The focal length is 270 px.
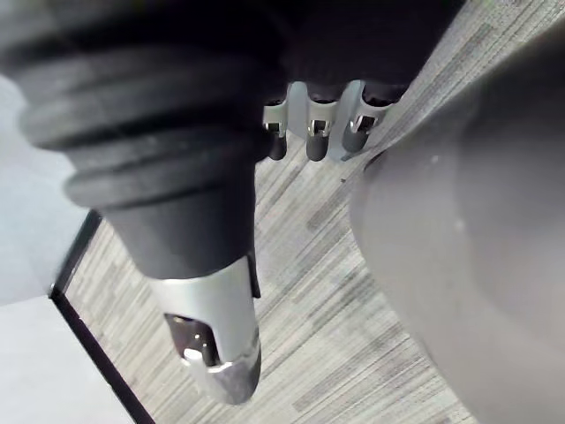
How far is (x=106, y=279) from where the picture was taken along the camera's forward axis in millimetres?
1014

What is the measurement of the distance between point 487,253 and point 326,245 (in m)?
0.556

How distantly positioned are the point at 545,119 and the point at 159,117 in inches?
3.35

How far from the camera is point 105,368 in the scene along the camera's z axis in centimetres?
101.2

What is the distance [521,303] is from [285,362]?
72.5cm

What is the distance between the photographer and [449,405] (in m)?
0.535

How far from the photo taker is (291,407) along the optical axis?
70.4cm

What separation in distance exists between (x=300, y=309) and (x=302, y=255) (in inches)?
5.41

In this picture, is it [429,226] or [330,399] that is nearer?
[429,226]

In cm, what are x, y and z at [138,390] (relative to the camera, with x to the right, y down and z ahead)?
(-51.3, 63.5, 99.4)

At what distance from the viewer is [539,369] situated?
0.204ft

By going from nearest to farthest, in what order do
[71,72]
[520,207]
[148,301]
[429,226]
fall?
1. [71,72]
2. [520,207]
3. [429,226]
4. [148,301]

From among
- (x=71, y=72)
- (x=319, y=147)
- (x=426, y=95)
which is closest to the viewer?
(x=71, y=72)

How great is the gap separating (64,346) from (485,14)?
1.503 m

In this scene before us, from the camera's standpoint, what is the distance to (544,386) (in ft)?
0.201

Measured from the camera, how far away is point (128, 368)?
1.007 metres

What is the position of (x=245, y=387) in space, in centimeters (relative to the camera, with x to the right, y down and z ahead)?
(-0.8, 4.8, 7.7)

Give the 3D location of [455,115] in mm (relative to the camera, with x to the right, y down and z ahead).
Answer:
(55, -32, 80)

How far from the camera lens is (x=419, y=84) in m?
0.513

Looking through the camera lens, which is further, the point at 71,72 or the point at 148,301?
the point at 148,301

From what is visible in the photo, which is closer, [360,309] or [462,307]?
[462,307]

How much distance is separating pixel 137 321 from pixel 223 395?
104.3 cm

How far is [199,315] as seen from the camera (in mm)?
60
